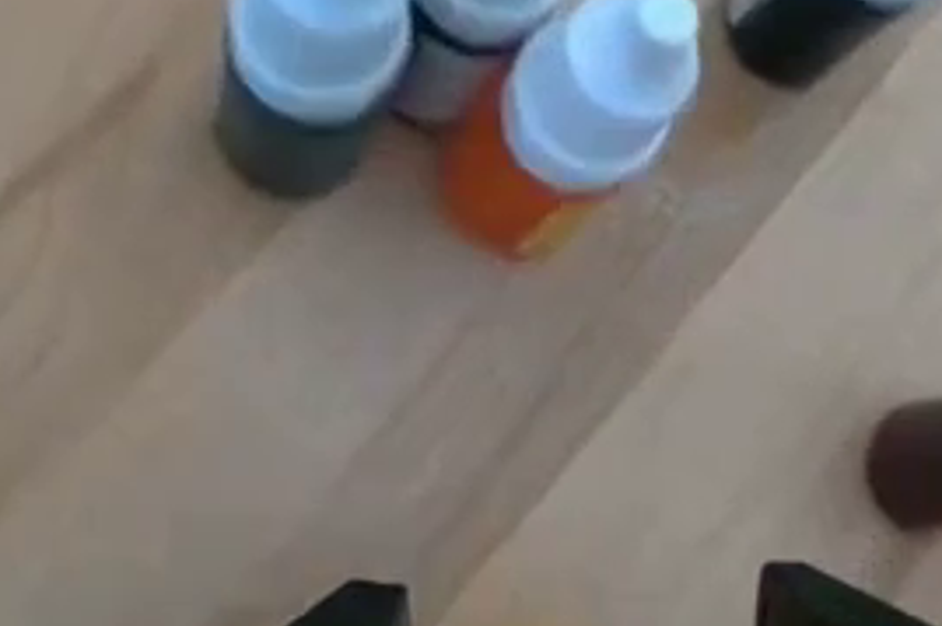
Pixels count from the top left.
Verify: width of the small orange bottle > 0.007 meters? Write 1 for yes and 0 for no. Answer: 1
